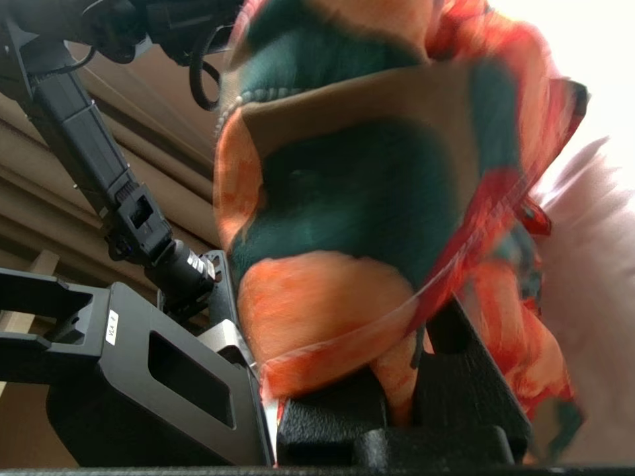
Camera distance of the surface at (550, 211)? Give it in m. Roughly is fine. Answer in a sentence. In this image, the depth of the surface at (550, 211) is roughly 0.40 metres.
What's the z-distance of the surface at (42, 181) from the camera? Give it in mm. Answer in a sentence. The surface at (42, 181) is at a depth of 1498 millimetres.
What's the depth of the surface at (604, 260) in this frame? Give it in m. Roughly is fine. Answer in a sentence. The range from the camera to the surface at (604, 260) is 0.34 metres.
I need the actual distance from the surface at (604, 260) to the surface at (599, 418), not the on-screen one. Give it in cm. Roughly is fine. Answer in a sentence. As the crow flies, the surface at (604, 260) to the surface at (599, 418) is 12 centimetres.
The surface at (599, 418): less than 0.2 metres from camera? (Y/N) N.
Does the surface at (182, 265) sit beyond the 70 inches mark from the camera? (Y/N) N.
